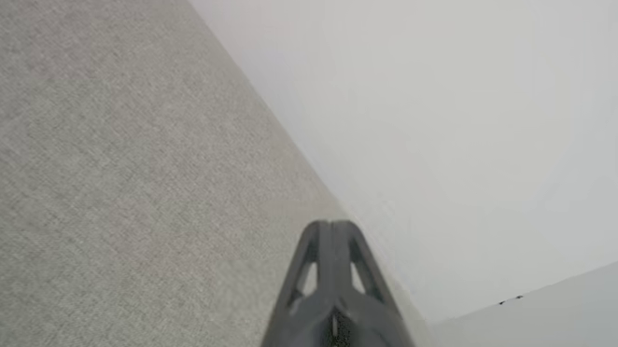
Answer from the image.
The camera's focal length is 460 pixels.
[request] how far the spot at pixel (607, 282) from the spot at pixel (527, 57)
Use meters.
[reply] 0.480 m
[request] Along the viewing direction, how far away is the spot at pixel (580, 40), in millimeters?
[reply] 568 mm
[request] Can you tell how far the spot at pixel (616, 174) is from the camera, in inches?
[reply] 26.7 in
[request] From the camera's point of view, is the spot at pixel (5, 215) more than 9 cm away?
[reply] yes
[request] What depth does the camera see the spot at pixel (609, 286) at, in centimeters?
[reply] 79.8 cm
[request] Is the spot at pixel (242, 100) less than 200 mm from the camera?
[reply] no
